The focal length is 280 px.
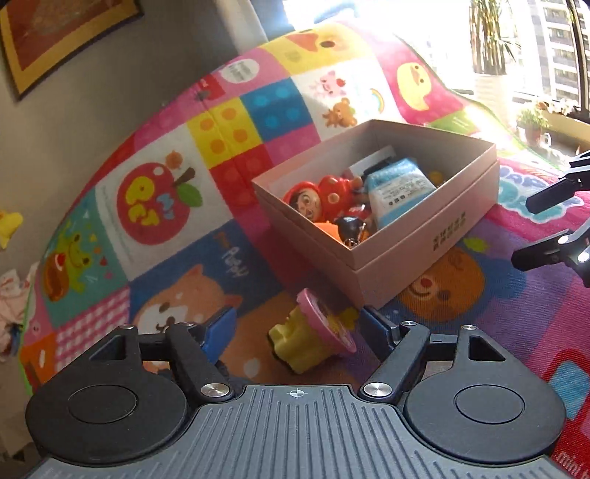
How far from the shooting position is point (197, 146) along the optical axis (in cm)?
40.2

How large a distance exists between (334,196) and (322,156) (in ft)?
0.280

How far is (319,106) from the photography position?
45.1cm

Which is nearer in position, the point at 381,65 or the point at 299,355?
the point at 299,355

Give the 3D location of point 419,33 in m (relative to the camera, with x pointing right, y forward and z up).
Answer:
(0.949, 1.499, 1.618)

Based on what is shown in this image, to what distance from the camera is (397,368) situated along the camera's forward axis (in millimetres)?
71

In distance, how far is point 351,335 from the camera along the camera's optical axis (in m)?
0.195

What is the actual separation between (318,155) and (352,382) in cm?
26.8

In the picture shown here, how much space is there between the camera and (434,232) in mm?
194

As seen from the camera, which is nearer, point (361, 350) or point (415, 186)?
point (361, 350)

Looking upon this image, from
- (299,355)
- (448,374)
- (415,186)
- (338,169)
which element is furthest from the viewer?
(338,169)

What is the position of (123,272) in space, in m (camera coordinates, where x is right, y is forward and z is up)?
(-0.274, 0.376, -0.047)

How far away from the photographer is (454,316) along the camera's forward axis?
174 mm

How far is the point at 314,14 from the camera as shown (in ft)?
7.085

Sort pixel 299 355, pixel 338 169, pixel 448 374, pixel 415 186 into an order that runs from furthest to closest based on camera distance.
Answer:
pixel 338 169
pixel 415 186
pixel 299 355
pixel 448 374

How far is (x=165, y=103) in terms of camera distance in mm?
1014

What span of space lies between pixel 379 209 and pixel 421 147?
0.418 ft

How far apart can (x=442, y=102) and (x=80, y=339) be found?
868 mm

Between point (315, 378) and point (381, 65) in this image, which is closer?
point (315, 378)

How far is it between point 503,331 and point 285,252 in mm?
230

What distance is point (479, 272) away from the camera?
0.191m

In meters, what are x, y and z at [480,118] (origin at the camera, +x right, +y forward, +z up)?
(0.424, 0.481, 0.287)

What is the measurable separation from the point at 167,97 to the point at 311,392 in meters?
1.302
